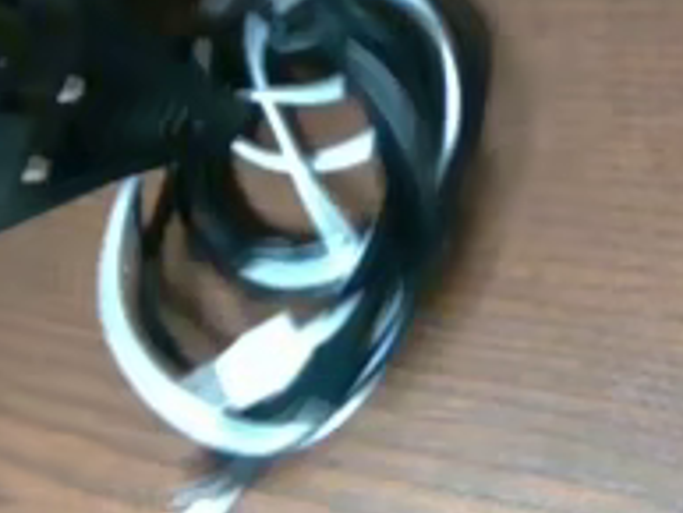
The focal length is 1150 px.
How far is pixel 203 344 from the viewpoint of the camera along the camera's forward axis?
0.328 m

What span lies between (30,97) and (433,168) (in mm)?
95

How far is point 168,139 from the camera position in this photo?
305mm

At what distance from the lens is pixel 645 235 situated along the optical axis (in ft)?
0.917

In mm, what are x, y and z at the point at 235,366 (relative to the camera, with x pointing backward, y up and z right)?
(-315, -28, -26)

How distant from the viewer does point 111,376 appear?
33.9cm

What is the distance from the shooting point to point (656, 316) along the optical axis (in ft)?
0.902

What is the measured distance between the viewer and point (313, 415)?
0.302m

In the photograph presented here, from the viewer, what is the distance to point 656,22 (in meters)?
0.287

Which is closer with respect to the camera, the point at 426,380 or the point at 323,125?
the point at 426,380

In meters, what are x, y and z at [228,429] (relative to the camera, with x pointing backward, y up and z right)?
(-0.311, -0.044, -0.027)

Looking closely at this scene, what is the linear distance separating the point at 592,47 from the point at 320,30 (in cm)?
7.3

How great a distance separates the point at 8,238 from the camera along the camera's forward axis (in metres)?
0.362

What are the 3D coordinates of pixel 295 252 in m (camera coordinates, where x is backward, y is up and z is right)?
(-0.315, 0.001, -0.011)

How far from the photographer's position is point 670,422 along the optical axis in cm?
26.9

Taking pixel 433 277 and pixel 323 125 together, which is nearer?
pixel 433 277

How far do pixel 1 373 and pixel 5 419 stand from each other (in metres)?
0.013

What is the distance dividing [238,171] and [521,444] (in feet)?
0.362

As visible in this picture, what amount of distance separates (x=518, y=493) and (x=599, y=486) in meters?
0.021

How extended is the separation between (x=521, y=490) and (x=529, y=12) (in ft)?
0.410
